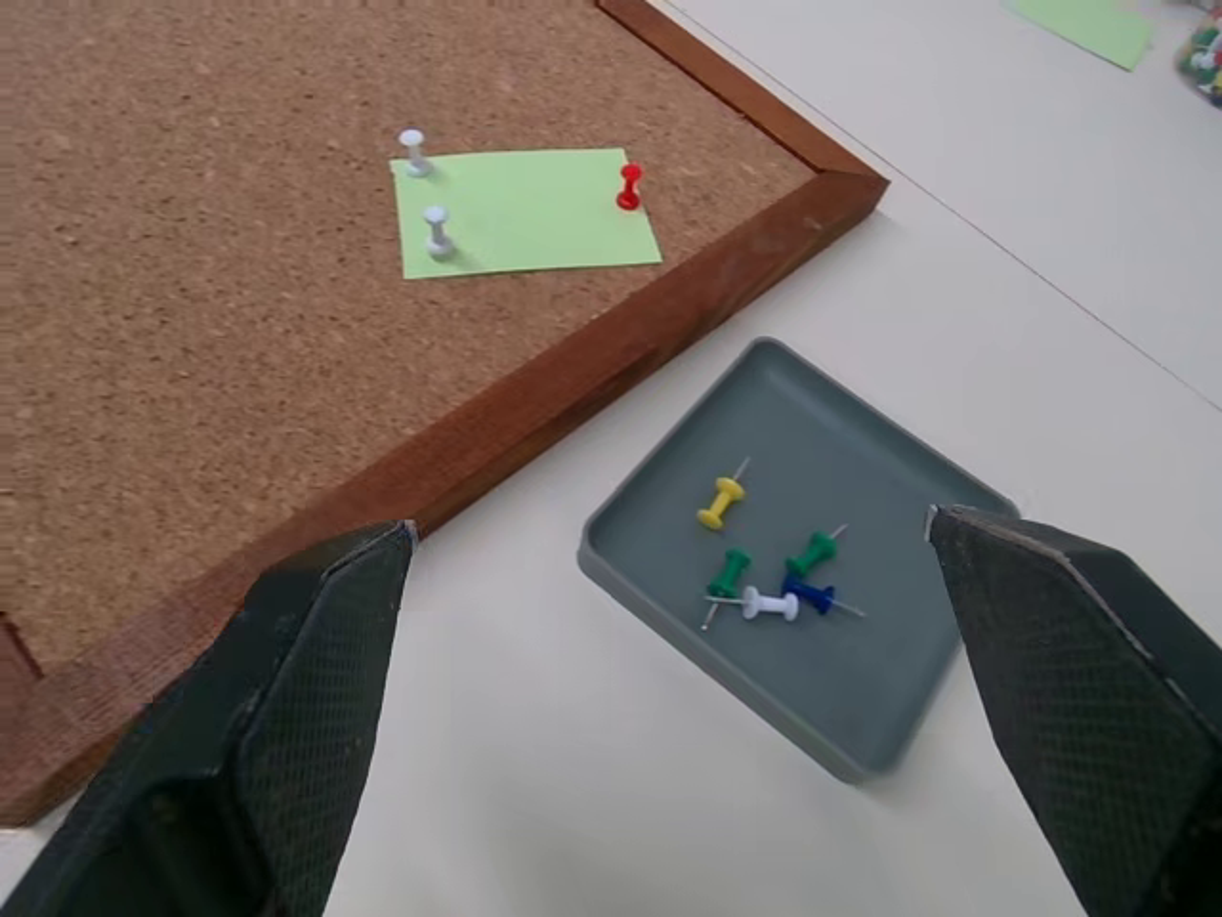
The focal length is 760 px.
In this image, is the grey tray at x=846, y=682 narrower than 5 centimeters? -> Nope
Identify whichever of the green note at x=527, y=211 and the grey tray at x=846, y=682 lies farther from the camera. -> green note
